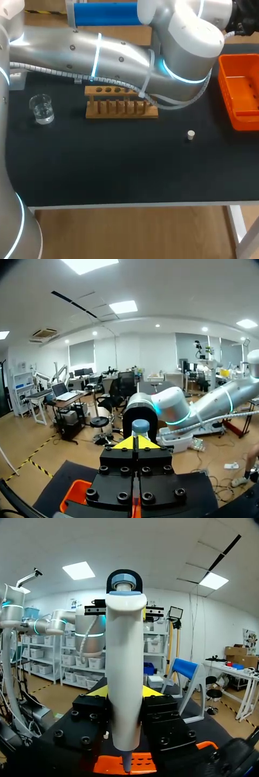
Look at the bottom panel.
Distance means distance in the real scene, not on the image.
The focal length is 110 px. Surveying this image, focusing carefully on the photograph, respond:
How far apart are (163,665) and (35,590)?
4.355 meters

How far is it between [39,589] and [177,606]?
4.113 m

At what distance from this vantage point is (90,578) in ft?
7.527

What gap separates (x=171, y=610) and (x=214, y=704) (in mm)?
2134

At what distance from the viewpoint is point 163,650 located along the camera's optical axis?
8.369ft

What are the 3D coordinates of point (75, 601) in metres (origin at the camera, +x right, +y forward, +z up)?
(-1.532, 2.816, 1.300)

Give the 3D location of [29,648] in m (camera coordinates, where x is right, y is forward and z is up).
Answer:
(-3.103, 2.548, -0.058)

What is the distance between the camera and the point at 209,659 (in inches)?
83.39

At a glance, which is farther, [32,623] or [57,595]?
[57,595]

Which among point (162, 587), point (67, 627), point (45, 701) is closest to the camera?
point (45, 701)

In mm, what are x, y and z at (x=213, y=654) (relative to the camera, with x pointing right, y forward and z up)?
(2379, 2610, -213)

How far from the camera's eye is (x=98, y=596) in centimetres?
277.9

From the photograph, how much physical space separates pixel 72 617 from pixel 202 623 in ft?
10.188

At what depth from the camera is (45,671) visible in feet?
8.014

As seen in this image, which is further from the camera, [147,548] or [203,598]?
[203,598]

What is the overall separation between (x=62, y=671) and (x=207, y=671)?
3.789 metres

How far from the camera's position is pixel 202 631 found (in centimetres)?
262.9

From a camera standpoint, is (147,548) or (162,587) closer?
(147,548)

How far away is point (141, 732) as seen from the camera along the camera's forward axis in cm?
34.5

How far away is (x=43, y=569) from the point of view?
1510 millimetres

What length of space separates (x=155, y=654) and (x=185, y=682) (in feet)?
4.402

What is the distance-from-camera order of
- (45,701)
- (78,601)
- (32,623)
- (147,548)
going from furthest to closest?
1. (78,601)
2. (45,701)
3. (147,548)
4. (32,623)

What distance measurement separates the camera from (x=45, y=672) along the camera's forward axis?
242.6 cm
